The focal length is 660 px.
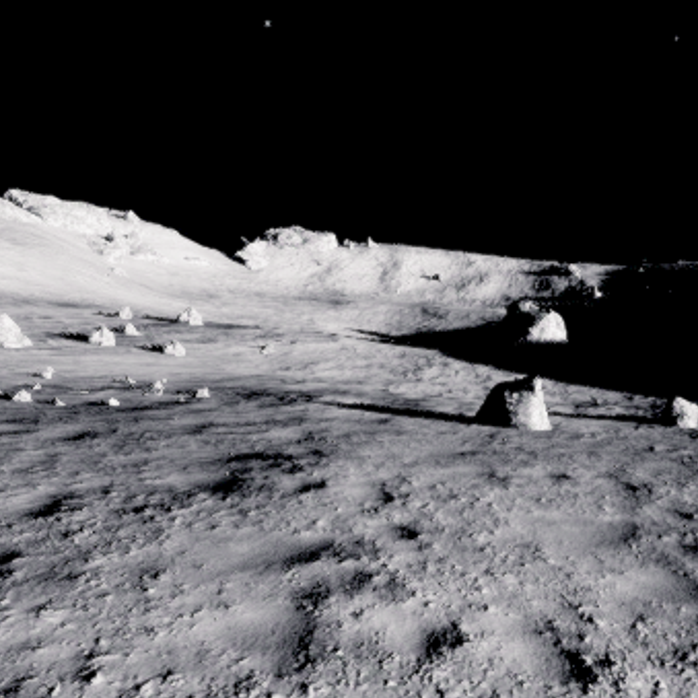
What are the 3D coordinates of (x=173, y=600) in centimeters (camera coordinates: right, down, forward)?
(-147, 214, 563)

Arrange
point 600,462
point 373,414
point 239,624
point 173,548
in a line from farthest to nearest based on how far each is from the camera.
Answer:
1. point 373,414
2. point 600,462
3. point 173,548
4. point 239,624

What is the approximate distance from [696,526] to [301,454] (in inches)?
239

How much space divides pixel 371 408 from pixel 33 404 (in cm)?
822

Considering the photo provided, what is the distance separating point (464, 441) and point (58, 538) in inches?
331

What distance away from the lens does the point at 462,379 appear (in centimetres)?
3320

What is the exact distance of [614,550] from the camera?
746cm

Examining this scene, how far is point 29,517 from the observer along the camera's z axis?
24.2 feet

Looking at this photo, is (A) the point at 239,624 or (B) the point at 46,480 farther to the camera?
(B) the point at 46,480

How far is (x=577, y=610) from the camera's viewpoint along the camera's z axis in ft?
19.5

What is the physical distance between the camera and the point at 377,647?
5.09 m

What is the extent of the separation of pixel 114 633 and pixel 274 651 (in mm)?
1232

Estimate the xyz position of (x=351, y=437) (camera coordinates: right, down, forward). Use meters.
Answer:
(0.07, 1.79, 13.04)

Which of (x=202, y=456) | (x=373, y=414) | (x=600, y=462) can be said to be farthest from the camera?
(x=373, y=414)

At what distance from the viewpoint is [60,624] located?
5.13 meters

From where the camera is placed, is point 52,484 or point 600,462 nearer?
point 52,484

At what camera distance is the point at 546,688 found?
468 centimetres

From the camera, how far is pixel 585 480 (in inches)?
408

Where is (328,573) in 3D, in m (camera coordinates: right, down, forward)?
(-0.19, 2.17, 6.30)

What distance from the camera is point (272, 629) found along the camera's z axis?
5266 mm

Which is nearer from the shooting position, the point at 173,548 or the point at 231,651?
the point at 231,651

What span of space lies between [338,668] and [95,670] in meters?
1.68

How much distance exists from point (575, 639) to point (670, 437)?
11866mm
